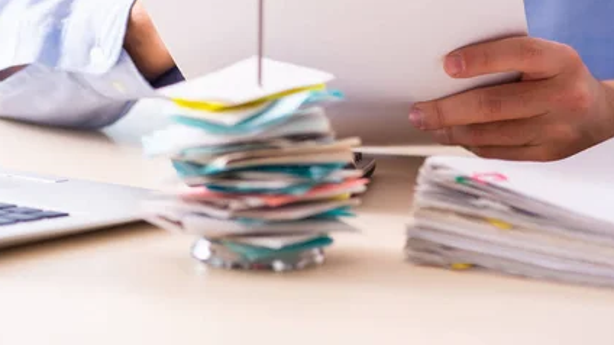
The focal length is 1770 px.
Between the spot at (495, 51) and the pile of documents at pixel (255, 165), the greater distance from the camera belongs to the spot at (495, 51).
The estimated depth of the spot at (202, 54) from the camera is 4.5 ft.
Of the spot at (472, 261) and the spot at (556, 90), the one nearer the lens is the spot at (472, 261).
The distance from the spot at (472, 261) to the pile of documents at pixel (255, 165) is 0.5 ft.
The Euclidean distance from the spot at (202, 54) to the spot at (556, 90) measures 1.0 ft.
